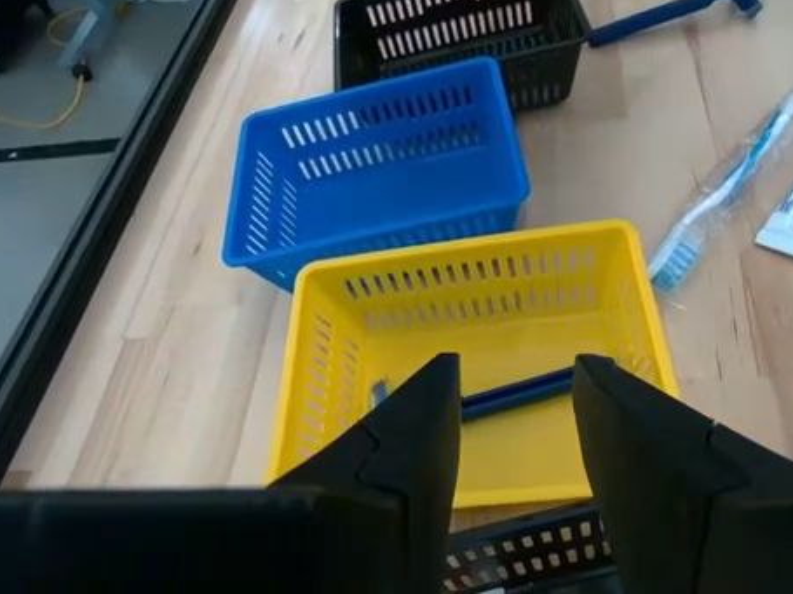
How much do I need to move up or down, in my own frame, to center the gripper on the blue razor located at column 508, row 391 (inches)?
3.1 inches down
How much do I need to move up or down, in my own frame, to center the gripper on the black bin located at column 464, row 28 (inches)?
3.6 inches up
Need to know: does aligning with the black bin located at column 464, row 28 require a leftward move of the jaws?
Yes
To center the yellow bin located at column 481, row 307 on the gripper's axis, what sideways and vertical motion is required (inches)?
0.2 inches left and 2.0 inches down
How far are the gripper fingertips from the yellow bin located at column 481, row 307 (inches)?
Approx. 6.7 inches
